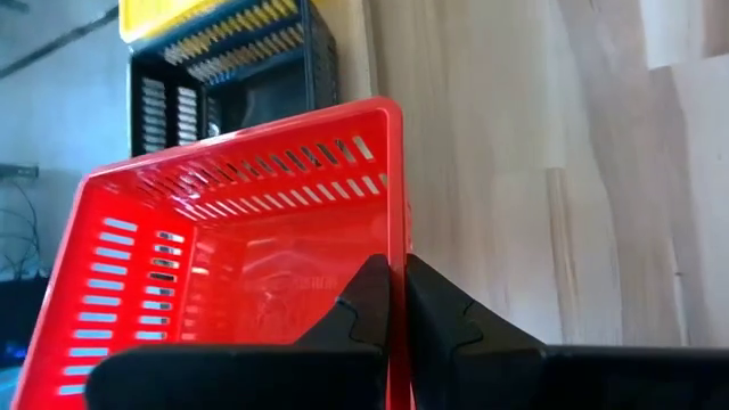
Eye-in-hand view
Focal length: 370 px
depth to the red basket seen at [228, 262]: 18.0 cm
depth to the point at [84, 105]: 200.3 cm
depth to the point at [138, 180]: 15.6 cm
